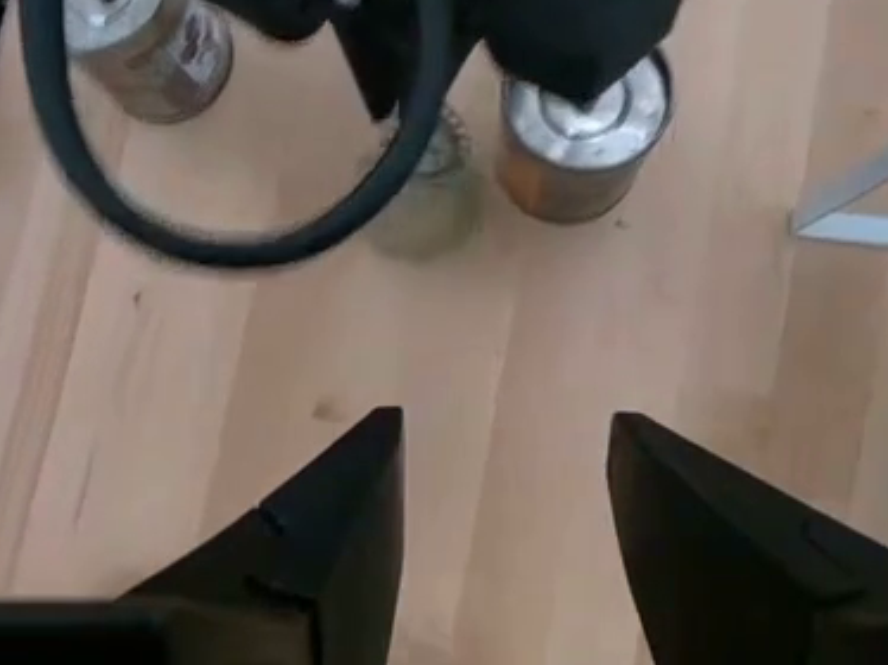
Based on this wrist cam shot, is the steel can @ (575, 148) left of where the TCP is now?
no

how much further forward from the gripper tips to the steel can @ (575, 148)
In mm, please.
Looks like 238 millimeters.

